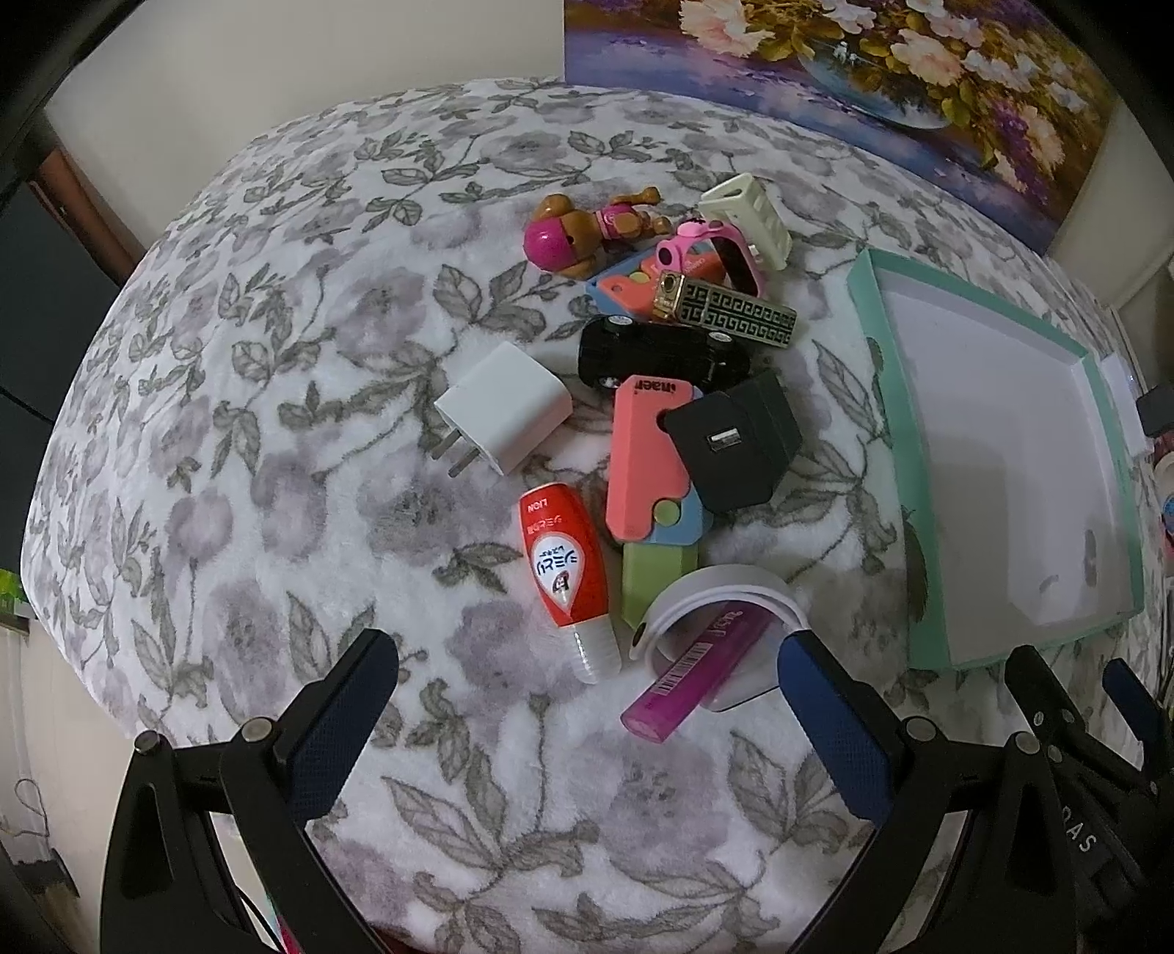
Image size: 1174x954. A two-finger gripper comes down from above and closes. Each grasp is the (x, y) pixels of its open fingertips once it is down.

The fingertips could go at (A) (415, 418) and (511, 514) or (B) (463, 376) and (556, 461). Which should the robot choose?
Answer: B

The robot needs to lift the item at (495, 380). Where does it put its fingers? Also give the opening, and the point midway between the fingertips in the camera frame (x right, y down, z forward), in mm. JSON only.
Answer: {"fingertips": [[458, 375], [566, 460]], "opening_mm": 67, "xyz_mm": [-33, -39, 190]}

